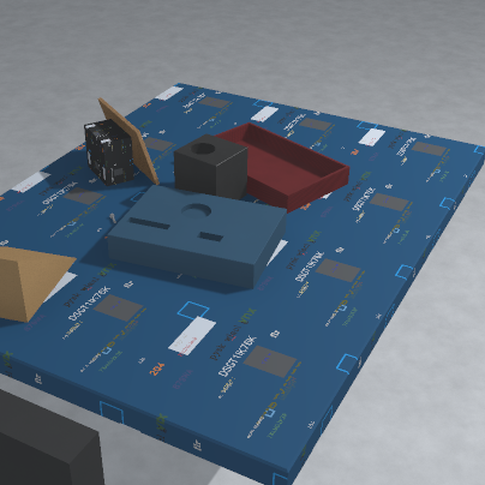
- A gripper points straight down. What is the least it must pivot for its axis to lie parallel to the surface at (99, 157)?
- 0°.
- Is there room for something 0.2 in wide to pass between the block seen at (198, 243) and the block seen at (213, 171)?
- Yes.
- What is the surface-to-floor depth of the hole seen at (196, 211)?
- 0.3 in.
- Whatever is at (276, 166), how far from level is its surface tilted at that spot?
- 0°.
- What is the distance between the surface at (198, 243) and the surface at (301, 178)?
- 9.9 in.
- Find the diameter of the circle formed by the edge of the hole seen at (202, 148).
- 1.3 in.
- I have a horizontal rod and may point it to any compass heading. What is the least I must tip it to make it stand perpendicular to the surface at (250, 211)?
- 90°.
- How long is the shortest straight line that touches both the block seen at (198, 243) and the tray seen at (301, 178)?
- 1.7 in.
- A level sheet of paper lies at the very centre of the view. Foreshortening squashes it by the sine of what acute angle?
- 32°.
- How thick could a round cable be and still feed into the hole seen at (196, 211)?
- 1.4 in.
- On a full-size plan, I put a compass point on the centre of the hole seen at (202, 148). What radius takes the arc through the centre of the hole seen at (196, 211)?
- 3.7 in.
